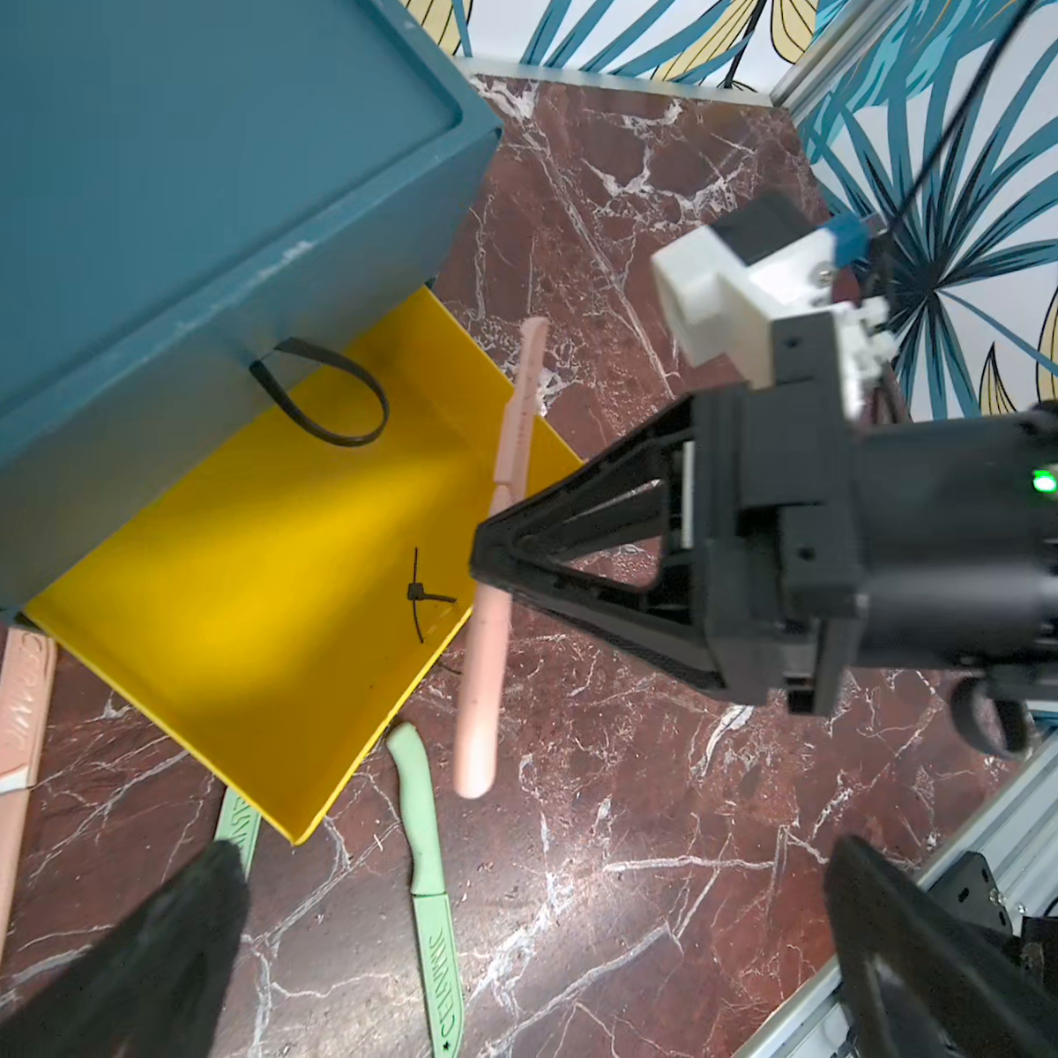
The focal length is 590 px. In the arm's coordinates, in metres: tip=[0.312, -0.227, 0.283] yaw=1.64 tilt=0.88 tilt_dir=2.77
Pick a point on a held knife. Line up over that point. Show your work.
Held knife: pixel (478, 696)
Spot straight below the gripper: (311, 766)
Error right in the picture ≈ 0.020 m
Error up in the picture ≈ 0.027 m
Picture right, in the arm's axes = (cos(yaw), sin(yaw)) = (cos(1.64), sin(1.64)) = (-0.069, 0.998)
Picture up, in the arm's axes = (-sin(yaw), cos(yaw)) = (-0.998, -0.069)
Move = error right × picture right + error up × picture up = 0.020 × (-0.069, 0.998) + 0.027 × (-0.998, -0.069) = (-0.028, 0.018) m
Goal = tip + move = (0.312, -0.227) + (-0.028, 0.018) = (0.284, -0.209) m
Distance to move = √((-0.028)² + 0.018²) = 0.033 m
Lined up before moving (within 0.02 m)? 0.033 ≥ 0.02, so no
